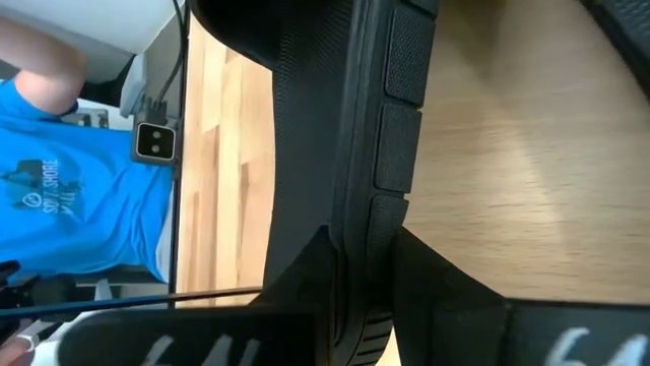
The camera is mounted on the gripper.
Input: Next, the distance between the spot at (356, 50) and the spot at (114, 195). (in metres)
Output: 0.802 m
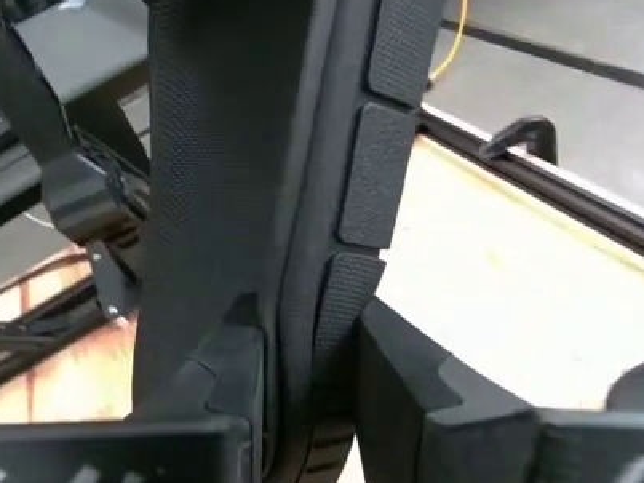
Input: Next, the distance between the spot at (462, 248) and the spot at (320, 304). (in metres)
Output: 0.420 m
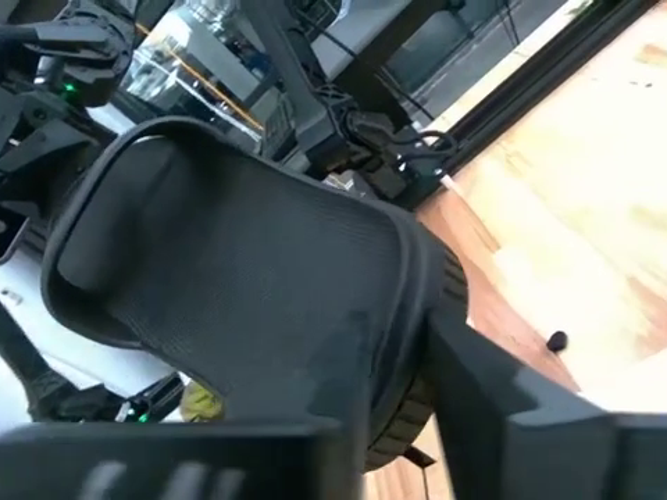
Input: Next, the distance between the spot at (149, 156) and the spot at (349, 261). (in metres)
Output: 0.082 m
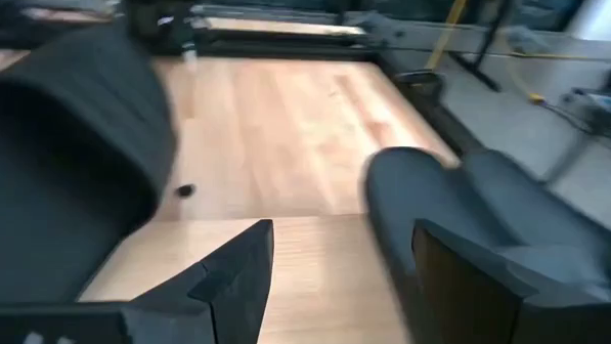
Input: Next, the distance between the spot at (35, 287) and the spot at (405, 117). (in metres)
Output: 0.443 m
